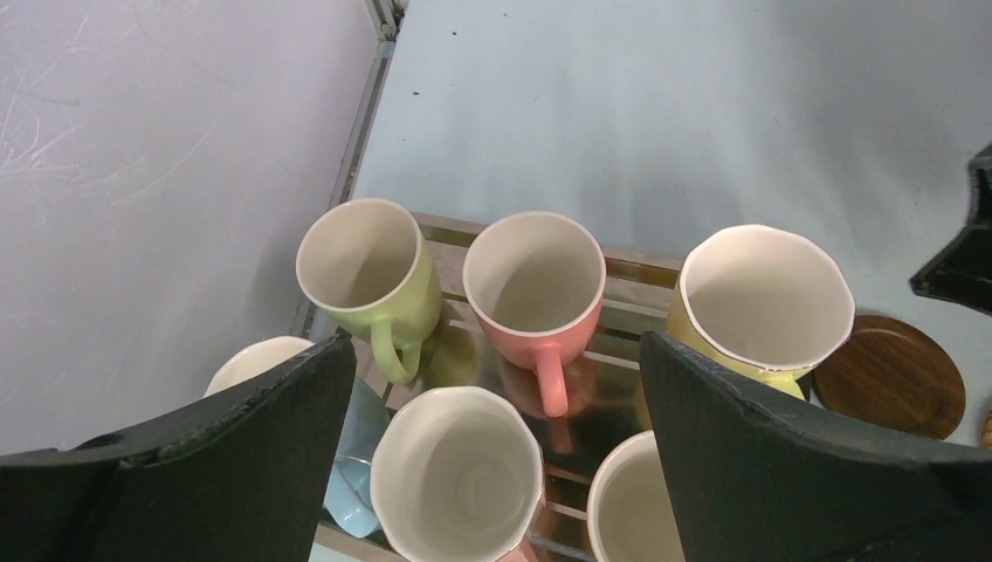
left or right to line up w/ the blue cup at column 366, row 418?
left
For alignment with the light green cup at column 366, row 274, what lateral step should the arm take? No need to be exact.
left: 98 mm
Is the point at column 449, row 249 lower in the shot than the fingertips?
no
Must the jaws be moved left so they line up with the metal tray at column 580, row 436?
no
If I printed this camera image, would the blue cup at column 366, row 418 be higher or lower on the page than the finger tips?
lower
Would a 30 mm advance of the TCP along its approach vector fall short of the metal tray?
yes
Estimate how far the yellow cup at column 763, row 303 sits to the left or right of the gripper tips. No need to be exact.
right: 161 mm
